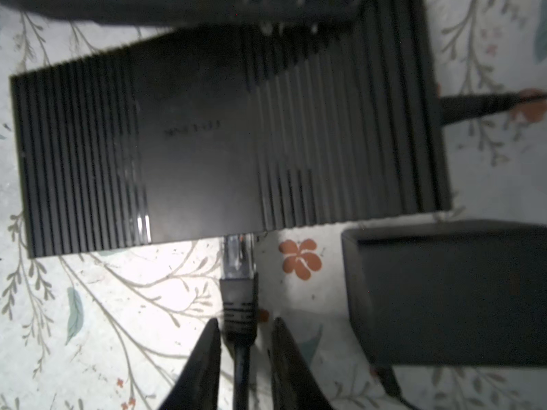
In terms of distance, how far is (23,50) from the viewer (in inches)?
4.03

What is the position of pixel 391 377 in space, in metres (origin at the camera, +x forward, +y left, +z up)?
(0.086, -0.040, -0.055)

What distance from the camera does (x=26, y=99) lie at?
81 mm

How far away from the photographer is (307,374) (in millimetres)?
70

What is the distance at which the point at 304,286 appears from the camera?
97mm

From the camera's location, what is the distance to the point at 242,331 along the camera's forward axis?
8.1 cm

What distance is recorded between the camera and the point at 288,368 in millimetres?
72

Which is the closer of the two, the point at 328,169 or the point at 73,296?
the point at 328,169

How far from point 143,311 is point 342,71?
0.121m

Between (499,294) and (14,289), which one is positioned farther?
(14,289)

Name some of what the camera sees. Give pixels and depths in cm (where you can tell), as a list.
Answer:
- mat [128,305]: 10.2 cm
- black switch [200,142]: 7.6 cm
- black adapter [455,295]: 7.0 cm
- cable [241,372]
- switch port [237,231]: 7.5 cm

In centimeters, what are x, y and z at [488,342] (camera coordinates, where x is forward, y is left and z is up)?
(6.9, -5.6, -3.4)

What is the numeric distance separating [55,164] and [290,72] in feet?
0.307

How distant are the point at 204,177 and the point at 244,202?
0.053 feet

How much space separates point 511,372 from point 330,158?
0.097 m

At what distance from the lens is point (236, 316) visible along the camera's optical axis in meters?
0.081

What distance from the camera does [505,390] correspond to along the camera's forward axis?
0.306 ft
